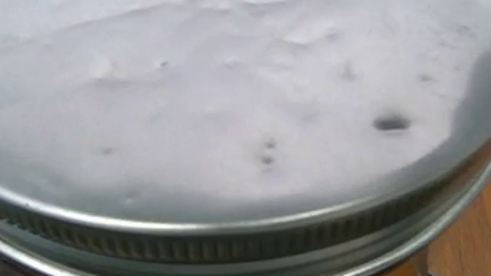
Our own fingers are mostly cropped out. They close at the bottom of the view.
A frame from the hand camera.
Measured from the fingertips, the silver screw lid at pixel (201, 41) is 0.09 m away.
